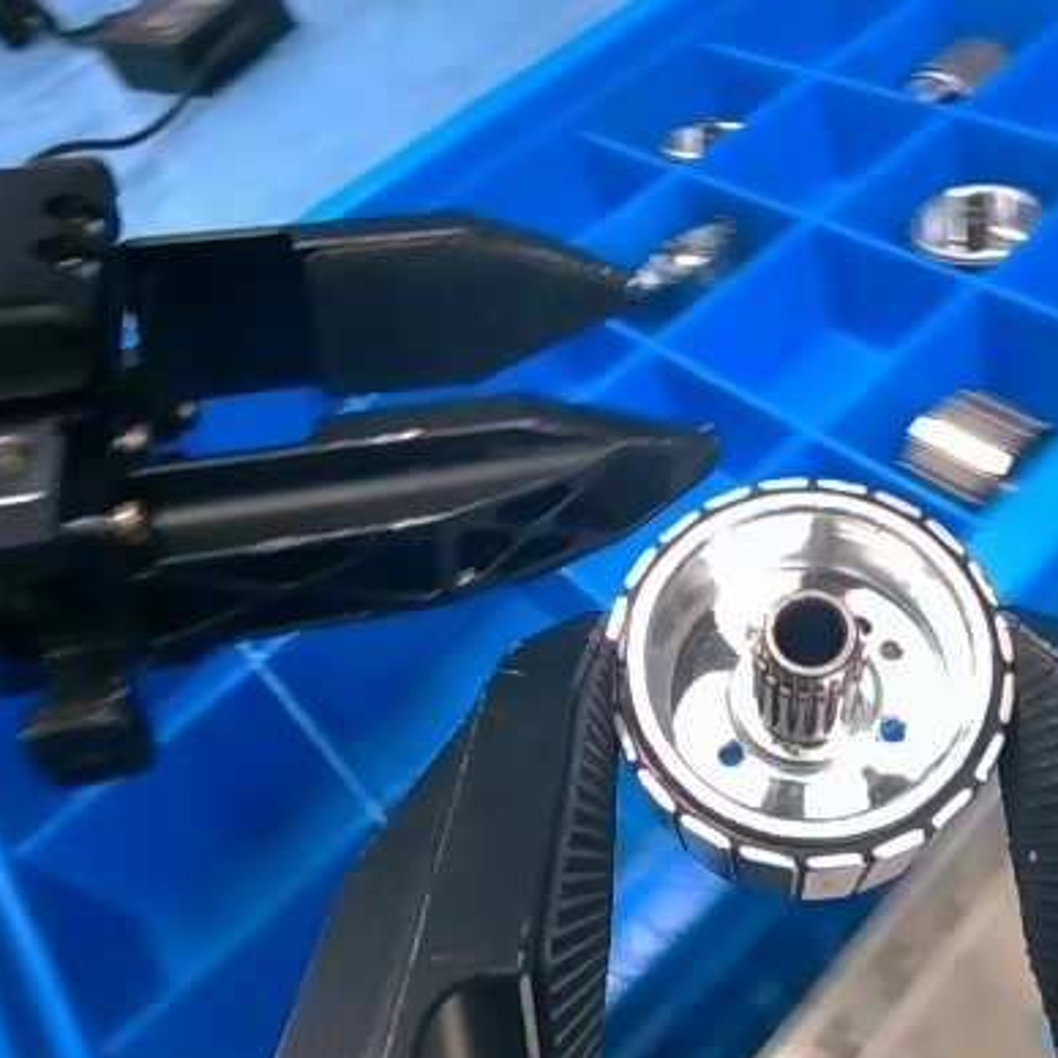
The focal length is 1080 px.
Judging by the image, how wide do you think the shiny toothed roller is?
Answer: About 3.9 centimeters across.
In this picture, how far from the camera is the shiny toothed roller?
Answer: Roughly 9.9 centimeters from the viewpoint.
